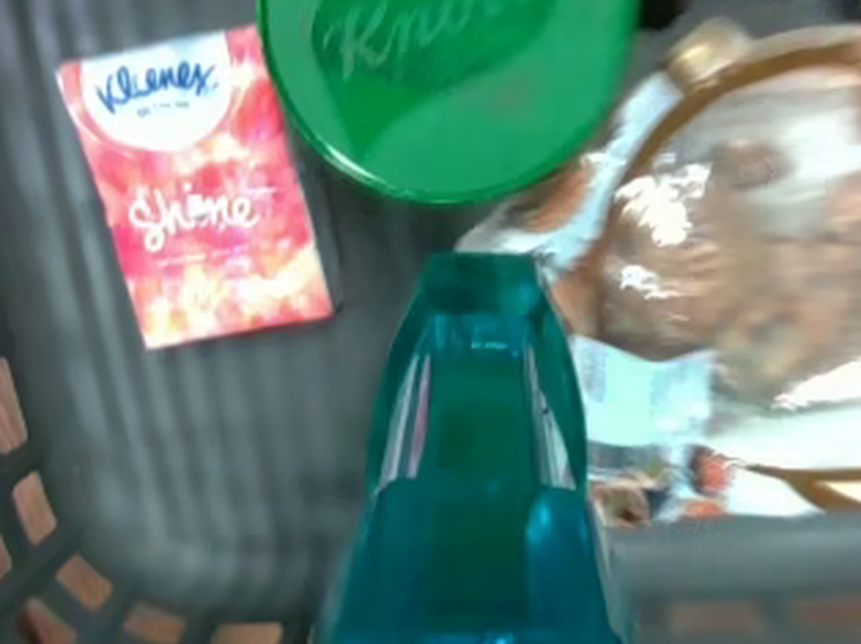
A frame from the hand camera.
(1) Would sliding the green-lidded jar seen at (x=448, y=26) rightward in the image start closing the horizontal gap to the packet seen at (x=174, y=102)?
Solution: no
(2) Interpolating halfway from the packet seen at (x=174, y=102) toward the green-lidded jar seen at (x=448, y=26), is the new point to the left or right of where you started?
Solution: right
